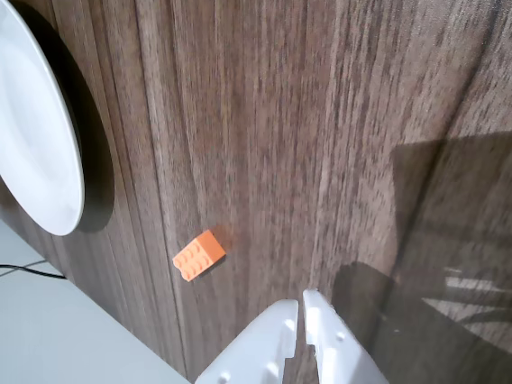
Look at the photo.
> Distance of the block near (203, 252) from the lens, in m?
0.17 meters from the camera.
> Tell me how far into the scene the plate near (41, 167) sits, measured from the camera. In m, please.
0.29 meters.
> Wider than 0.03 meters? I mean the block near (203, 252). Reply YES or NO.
NO
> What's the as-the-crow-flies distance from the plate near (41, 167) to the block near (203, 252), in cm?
Best guess: 21 centimeters.
